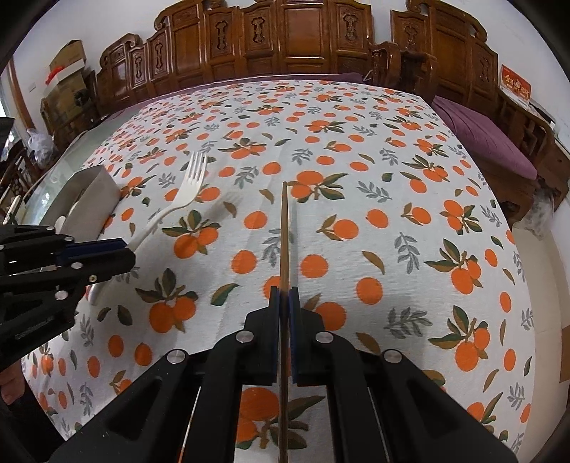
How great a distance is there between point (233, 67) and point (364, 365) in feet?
4.505

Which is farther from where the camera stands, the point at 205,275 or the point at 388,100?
the point at 388,100

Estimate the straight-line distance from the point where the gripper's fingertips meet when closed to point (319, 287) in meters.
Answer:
0.035

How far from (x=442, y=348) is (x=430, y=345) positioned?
12 mm

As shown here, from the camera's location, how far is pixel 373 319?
0.447ft

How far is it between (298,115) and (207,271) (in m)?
0.285

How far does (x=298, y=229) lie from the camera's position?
0.186 metres

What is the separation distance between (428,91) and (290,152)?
1.892ft

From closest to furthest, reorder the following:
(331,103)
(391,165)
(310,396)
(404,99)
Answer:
1. (310,396)
2. (391,165)
3. (331,103)
4. (404,99)

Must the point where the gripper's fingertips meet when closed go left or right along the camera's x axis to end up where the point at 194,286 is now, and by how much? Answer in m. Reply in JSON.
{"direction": "left", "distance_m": 0.072}

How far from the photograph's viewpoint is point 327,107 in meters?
0.337

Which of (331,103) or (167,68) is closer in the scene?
(331,103)

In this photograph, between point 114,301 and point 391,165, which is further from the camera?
point 391,165

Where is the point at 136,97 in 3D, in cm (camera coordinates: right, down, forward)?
(-110.1, -107.2, 110.5)

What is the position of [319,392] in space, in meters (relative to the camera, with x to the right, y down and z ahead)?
(0.022, 0.095, 0.112)

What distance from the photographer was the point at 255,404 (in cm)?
11.0

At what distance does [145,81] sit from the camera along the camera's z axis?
101.1 centimetres

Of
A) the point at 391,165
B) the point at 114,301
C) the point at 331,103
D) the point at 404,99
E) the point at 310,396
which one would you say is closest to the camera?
the point at 310,396

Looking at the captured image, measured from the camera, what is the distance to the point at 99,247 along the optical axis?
11.2cm

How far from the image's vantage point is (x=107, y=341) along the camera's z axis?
0.437ft

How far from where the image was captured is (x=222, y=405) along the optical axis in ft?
0.152

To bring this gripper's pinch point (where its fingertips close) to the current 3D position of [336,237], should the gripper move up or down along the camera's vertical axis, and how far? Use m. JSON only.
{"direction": "up", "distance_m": 0.039}

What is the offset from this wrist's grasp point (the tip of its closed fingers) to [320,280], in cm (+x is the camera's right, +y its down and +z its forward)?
(2.6, -0.8, 2.8)

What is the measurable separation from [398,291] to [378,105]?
15.02 inches

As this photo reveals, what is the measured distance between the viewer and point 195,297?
15.6 cm

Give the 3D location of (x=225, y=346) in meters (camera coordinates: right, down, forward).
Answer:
(-0.021, 0.039, 0.072)

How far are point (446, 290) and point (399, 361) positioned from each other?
0.121 meters
